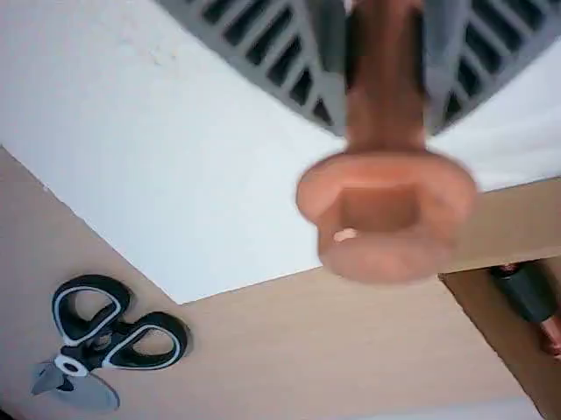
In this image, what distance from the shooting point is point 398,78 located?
0.254 ft

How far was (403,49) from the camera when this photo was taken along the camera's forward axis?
0.257 feet

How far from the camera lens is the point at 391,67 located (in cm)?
7.8

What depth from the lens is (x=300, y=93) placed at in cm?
7.9

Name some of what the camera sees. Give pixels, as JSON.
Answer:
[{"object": "copper bolt", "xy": [387, 206]}]
